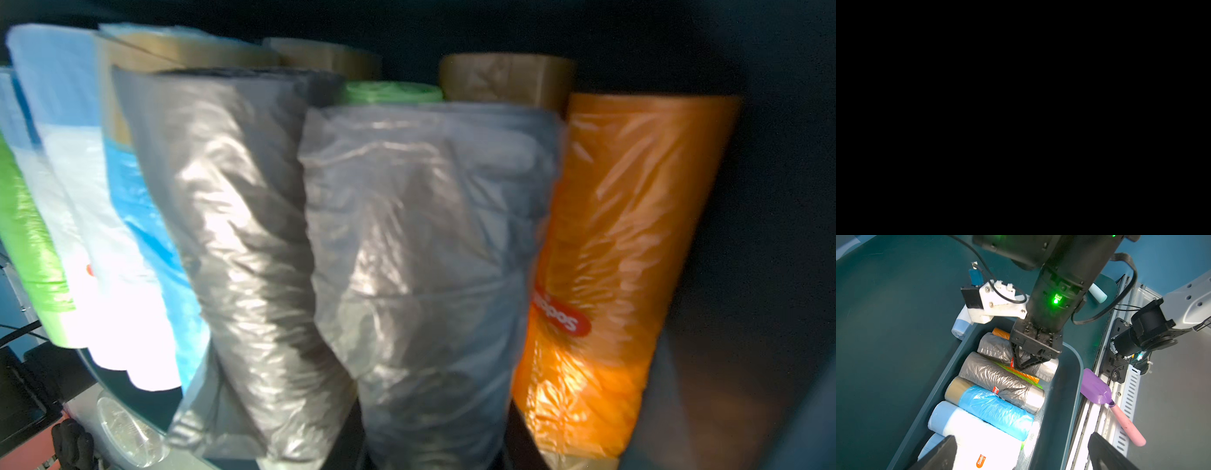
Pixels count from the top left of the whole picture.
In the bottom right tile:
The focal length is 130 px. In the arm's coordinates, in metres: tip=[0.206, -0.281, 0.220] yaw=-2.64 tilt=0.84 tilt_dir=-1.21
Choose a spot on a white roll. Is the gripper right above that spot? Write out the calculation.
White roll: at (977, 430)
Going straight down, the gripper lands at: (1009, 424)
Gap right in the image ≈ -0.049 m
Gap up in the image ≈ -0.008 m
Image right, in the arm's axes = (cos(yaw), sin(yaw)) = (cos(-2.64), sin(-2.64)) = (-0.877, -0.481)
Image up, in the arm's axes = (-sin(yaw), cos(yaw)) = (0.481, -0.877)
Move = gap right × image right + gap up × image up = -0.049 × (-0.877, -0.481) + (-0.008) × (0.481, -0.877) = (0.039, 0.031) m
Goal = tip + move = (0.206, -0.281) + (0.039, 0.031) = (0.245, -0.250) m
Length of the move = √(0.039² + 0.031²) = 0.050 m
Lined up (within 0.02 m)? 0.050 ≥ 0.02, so no
